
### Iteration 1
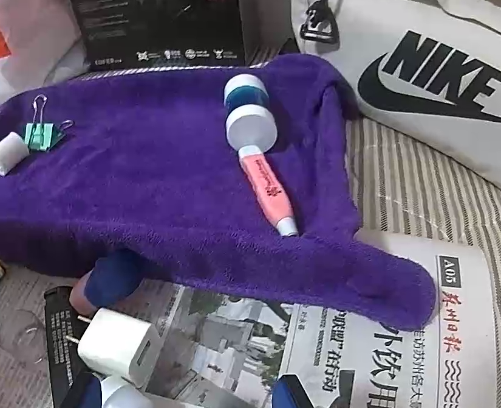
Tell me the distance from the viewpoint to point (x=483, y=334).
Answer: Point (x=483, y=334) appears at a camera distance of 6.4 in.
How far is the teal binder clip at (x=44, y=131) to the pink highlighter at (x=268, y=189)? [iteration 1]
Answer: The pink highlighter at (x=268, y=189) lies at a distance from the teal binder clip at (x=44, y=131) of about 8.9 in.

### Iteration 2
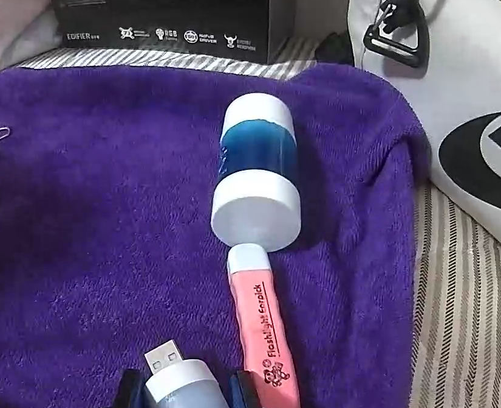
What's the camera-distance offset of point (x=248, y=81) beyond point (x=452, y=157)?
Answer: The extra depth of point (x=248, y=81) over point (x=452, y=157) is 1.1 in.
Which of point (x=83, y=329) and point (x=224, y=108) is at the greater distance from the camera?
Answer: For point (x=83, y=329) versus point (x=224, y=108), the deeper object is point (x=224, y=108).
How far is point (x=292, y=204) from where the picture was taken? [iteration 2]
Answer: From where the picture was taken, point (x=292, y=204) is about 5.5 in away.

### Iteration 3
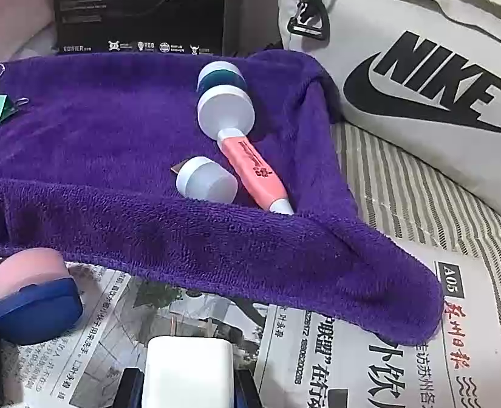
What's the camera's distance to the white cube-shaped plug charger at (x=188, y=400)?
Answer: The white cube-shaped plug charger at (x=188, y=400) sits 3.6 in from the camera.
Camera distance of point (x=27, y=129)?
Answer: The z-distance from the camera to point (x=27, y=129) is 9.6 in.
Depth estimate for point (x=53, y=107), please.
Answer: Relative to the camera, point (x=53, y=107) sits at a depth of 10.9 in.

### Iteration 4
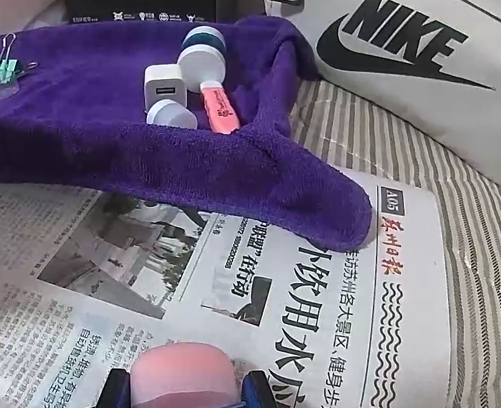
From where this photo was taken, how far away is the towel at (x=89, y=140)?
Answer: The z-distance from the camera to the towel at (x=89, y=140) is 6.6 in.
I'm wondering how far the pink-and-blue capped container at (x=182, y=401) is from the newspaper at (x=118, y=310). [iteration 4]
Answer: Between the newspaper at (x=118, y=310) and the pink-and-blue capped container at (x=182, y=401), the distance is 2.1 in.
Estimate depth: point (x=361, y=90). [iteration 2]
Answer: From the lens, point (x=361, y=90) is about 7.5 in away.
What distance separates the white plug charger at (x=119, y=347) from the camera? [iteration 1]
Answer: The depth of the white plug charger at (x=119, y=347) is 5.7 in.
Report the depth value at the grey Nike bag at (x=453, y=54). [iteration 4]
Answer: The depth of the grey Nike bag at (x=453, y=54) is 9.0 in.
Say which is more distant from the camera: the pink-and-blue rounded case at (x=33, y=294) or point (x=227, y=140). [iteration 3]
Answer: Between the pink-and-blue rounded case at (x=33, y=294) and point (x=227, y=140), the one lying at greater depth is point (x=227, y=140).
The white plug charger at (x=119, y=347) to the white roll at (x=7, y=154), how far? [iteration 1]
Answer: The real-world distance between the white plug charger at (x=119, y=347) and the white roll at (x=7, y=154) is approximately 9.5 in.
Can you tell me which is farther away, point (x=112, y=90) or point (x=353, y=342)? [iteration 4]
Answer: Of point (x=112, y=90) and point (x=353, y=342), the more remote from the camera is point (x=112, y=90).
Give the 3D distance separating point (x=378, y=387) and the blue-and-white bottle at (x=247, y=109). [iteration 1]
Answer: In the real scene, point (x=378, y=387) and the blue-and-white bottle at (x=247, y=109) are separated by 7.6 in, point to point.
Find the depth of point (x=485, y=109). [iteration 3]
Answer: The photo places point (x=485, y=109) at a depth of 8.6 in.
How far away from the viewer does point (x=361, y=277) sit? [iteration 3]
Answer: From the lens, point (x=361, y=277) is about 5.2 in away.
